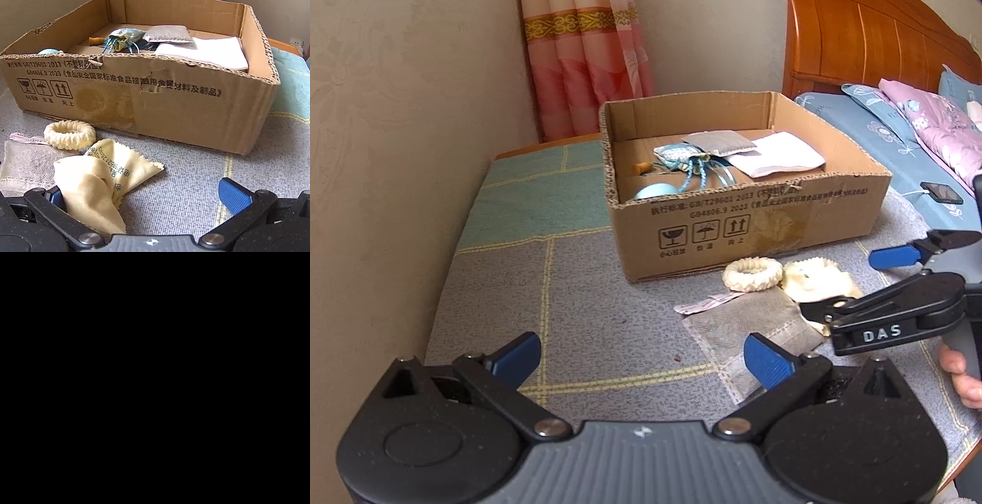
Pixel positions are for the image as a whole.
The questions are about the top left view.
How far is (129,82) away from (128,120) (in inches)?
1.52

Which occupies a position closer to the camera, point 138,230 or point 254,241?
point 254,241

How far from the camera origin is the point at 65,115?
7.50 inches

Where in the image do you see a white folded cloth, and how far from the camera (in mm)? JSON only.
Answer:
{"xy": [204, 53], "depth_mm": 237}

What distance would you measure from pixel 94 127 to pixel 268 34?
1176mm

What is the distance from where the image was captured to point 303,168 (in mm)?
153

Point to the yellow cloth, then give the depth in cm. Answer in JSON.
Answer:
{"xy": [100, 181], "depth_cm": 10.7}

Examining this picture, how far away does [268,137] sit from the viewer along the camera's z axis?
18.2 centimetres

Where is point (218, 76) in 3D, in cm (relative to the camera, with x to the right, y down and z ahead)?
(3.8, -2.9, 11.8)

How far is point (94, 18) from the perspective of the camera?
310 millimetres

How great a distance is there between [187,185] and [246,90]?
83 mm

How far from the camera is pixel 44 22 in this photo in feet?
1.361

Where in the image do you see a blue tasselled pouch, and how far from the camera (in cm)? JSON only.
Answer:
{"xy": [124, 37], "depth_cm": 24.1}

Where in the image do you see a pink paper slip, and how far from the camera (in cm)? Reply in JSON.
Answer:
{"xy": [24, 138], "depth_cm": 18.5}

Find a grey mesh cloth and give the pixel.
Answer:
(24, 167)

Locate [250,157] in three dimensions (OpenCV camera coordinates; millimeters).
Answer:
(84, 27, 169)

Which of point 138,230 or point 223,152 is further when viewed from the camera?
point 223,152

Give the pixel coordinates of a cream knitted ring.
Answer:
(70, 134)

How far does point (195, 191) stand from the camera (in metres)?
0.151

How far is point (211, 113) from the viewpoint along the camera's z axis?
0.458 ft

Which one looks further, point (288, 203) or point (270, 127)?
point (270, 127)

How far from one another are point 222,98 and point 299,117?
13.9cm

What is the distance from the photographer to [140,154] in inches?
6.84
